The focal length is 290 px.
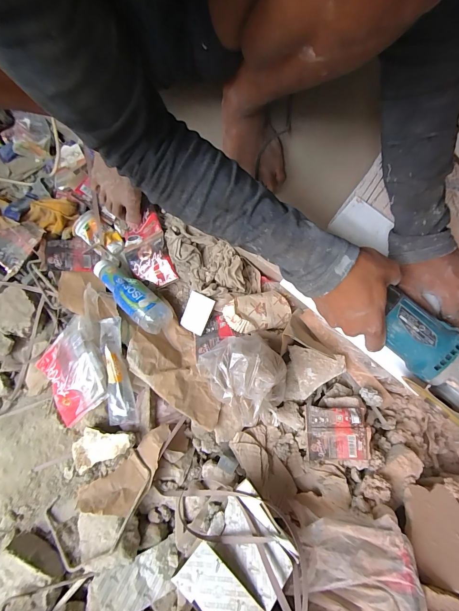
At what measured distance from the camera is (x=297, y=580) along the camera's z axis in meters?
0.337

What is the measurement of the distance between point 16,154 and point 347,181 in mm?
763

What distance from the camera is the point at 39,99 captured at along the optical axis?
0.254 metres

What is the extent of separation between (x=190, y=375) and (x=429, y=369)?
1.189ft

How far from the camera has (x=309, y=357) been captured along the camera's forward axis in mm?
541

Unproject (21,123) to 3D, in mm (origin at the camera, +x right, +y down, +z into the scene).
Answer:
(-461, -401, 683)

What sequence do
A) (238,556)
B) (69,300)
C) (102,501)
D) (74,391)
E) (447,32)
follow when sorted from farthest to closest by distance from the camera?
(69,300) → (74,391) → (102,501) → (238,556) → (447,32)

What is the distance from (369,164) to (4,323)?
75.8 cm

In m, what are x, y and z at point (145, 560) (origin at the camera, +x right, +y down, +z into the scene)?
(-0.126, 0.382, 0.419)

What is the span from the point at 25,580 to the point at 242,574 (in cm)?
31.0

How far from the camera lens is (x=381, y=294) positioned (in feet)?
1.012

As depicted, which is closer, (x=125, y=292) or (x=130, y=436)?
(x=130, y=436)

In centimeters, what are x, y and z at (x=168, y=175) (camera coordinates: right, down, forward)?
(-6.1, -13.1, 30.4)

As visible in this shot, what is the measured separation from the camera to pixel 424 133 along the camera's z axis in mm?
330

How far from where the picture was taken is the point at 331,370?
1.758 feet

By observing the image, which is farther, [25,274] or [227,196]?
[25,274]

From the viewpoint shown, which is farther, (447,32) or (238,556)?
(238,556)

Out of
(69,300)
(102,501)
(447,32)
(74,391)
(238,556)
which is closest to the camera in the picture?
(447,32)

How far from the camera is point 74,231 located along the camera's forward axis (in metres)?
0.622

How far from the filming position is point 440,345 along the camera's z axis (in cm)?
31.4

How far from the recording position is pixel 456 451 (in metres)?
0.540

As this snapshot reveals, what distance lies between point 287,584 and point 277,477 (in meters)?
0.140

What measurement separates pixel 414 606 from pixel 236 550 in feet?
0.748
